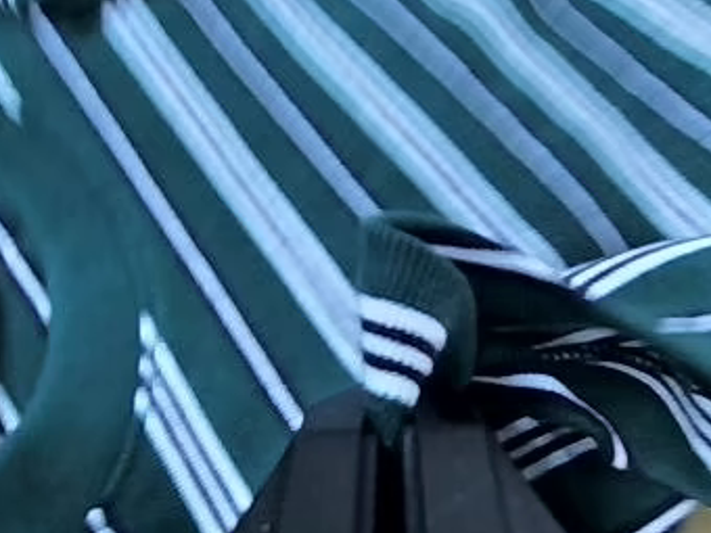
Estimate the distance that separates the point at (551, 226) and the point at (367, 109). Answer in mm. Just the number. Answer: 62
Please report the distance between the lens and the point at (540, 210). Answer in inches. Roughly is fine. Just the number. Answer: 6
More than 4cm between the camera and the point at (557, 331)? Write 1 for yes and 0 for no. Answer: 1
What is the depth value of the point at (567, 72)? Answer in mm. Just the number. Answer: 168
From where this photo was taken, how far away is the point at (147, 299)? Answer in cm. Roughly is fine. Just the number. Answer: 15
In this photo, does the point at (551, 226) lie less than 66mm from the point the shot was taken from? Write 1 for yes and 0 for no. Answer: 0
